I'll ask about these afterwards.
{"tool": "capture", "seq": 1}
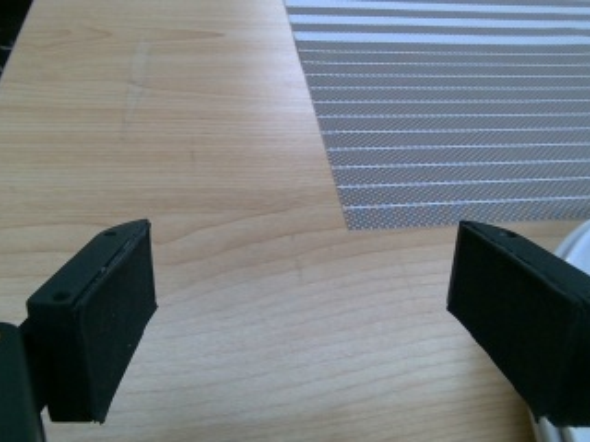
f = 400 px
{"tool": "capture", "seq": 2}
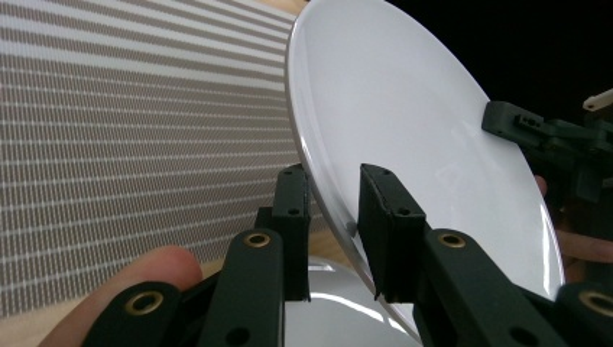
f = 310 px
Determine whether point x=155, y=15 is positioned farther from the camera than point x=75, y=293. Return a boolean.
True

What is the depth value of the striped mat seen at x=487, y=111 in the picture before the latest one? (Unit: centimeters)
24.9 cm.

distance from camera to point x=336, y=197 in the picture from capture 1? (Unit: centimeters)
19.4 cm.

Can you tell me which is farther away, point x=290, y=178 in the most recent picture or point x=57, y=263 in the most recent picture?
Point x=57, y=263 in the most recent picture.

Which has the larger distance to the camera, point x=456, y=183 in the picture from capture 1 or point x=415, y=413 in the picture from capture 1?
Point x=456, y=183 in the picture from capture 1.

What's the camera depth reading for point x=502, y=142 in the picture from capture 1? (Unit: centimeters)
23.4 cm.

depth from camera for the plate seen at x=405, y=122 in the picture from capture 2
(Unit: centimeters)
18.0 cm.

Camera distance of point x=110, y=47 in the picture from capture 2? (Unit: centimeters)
23.2 cm.

